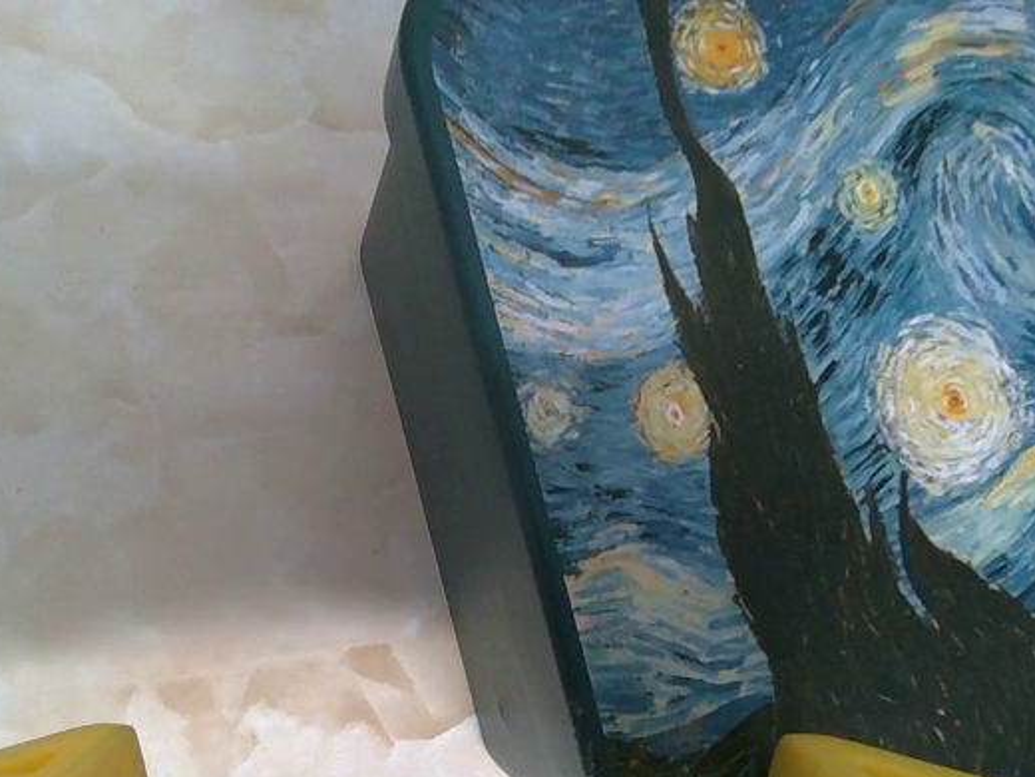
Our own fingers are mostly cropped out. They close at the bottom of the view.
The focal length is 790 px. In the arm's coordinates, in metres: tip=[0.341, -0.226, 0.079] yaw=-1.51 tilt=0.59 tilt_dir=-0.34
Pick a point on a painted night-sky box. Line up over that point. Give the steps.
Painted night-sky box: pixel (789, 238)
Spot straight below the gripper: (373, 682)
Gap right in the image: about 0.039 m
Gap up in the image: about 0.066 m
Image right, in the arm's axes = (cos(yaw), sin(yaw)) = (cos(-1.51), sin(-1.51)) = (0.061, -0.998)
Image up, in the arm's axes = (-sin(yaw), cos(yaw)) = (0.998, 0.061)
Move = gap right * image right + gap up * image up = 0.039 * (0.061, -0.998) + 0.066 * (0.998, 0.061) = (0.068, -0.035) m
Target = tip + move = (0.341, -0.226) + (0.068, -0.035) = (0.409, -0.261) m
Distance to move = sqrt(0.068^2 + (-0.035)^2) = 0.076 m
Lined up already (within 0.02 m)? 0.076 >= 0.02, so no
